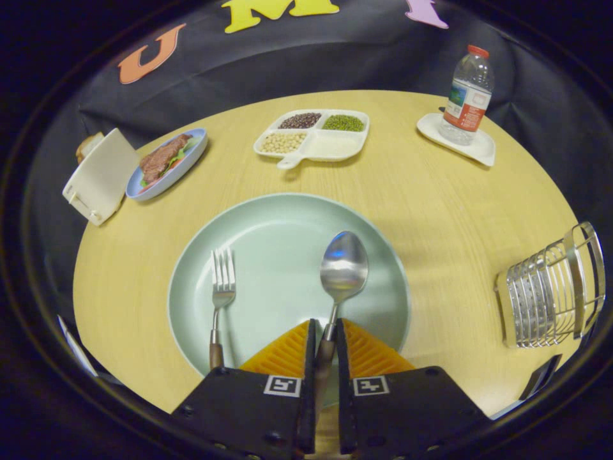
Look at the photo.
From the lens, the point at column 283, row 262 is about 0.17 m away.
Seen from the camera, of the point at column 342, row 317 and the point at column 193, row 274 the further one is the point at column 193, row 274.
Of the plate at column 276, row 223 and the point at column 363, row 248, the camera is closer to the point at column 363, row 248.
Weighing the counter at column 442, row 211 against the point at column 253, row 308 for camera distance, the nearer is the point at column 253, row 308.
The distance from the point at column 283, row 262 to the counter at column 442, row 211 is 0.17 m.
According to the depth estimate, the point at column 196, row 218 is 0.23 m from the camera.
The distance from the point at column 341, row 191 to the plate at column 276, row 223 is 0.08 m.
